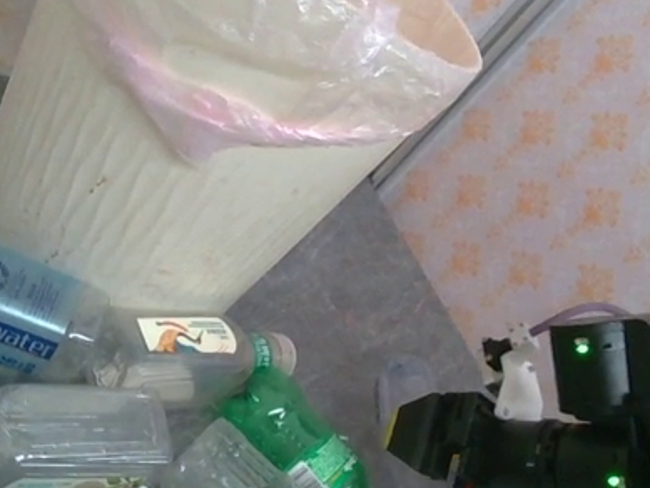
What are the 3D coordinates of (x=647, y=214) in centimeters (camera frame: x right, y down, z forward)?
(37.5, -3.4, 75.3)

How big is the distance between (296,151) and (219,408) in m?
0.21

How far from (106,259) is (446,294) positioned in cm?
59.8

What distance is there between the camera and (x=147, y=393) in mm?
399

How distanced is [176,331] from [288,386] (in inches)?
3.89

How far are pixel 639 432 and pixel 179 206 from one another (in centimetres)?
30.6

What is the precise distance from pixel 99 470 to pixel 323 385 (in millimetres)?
272

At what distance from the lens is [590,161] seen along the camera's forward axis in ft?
2.66

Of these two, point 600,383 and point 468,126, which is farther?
point 468,126

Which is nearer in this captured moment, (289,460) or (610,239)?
(289,460)

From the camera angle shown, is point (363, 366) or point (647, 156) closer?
point (363, 366)

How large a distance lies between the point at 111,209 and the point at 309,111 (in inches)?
5.63

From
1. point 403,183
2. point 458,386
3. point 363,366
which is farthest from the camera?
point 403,183

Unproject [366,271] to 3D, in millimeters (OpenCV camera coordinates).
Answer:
(50, 34, 784)

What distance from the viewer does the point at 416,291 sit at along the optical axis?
2.732ft

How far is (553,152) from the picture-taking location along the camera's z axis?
84.6 cm

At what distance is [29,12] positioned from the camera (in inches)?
24.61

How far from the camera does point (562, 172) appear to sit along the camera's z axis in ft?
2.73

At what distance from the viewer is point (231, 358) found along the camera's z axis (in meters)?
0.46

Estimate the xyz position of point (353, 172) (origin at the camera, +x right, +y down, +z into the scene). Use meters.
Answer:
(0.018, -0.044, 0.422)

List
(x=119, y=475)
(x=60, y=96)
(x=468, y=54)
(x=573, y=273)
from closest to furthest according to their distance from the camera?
(x=119, y=475) → (x=60, y=96) → (x=468, y=54) → (x=573, y=273)

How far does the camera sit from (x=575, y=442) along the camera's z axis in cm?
40.4

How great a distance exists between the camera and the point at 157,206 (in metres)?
0.40
